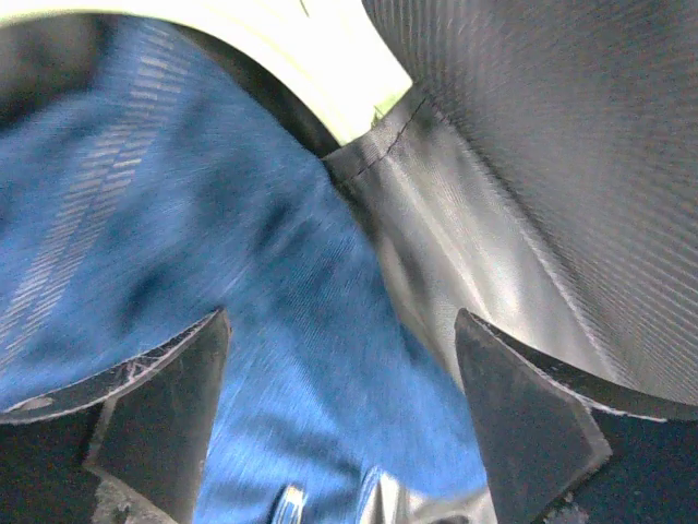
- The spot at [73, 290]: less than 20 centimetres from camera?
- yes
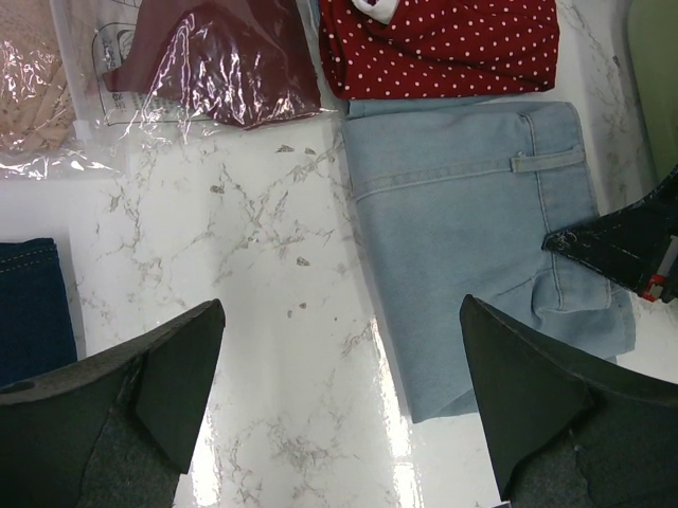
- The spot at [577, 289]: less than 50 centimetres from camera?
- yes
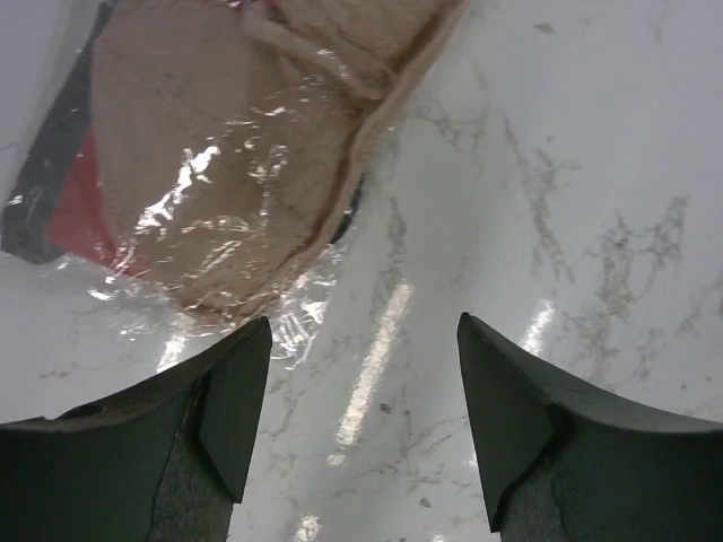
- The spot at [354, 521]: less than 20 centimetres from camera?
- no
